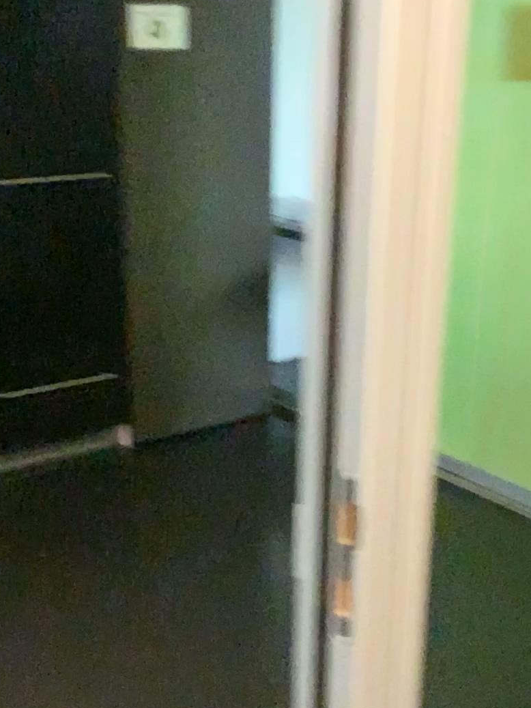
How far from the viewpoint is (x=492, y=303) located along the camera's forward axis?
3.68 m

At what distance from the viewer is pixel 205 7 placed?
3.81 metres

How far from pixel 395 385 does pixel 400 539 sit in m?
0.17

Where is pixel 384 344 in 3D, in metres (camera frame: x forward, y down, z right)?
(1.04, -0.01, 0.11)

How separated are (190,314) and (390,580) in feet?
9.85

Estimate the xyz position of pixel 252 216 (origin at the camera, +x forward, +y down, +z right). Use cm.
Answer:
(414, -52, -5)

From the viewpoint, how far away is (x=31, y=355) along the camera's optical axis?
3742 millimetres

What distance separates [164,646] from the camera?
282 cm

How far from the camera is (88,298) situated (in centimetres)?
383

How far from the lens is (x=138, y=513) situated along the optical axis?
3552 mm

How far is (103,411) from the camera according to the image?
155 inches

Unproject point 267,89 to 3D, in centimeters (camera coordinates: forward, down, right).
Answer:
(411, -99, 1)

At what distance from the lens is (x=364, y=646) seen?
1133 millimetres

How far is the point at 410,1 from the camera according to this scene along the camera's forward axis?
3.09ft
